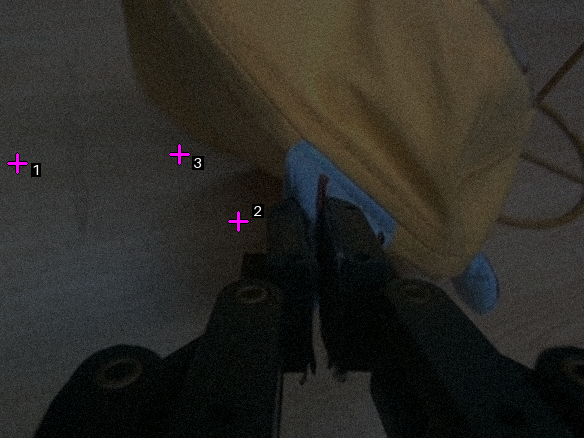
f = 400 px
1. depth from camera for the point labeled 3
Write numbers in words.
twenty-seven centimetres
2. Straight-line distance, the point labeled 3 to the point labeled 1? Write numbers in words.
ten centimetres
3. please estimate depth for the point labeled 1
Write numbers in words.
twenty-four centimetres
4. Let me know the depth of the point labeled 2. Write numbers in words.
twenty-five centimetres
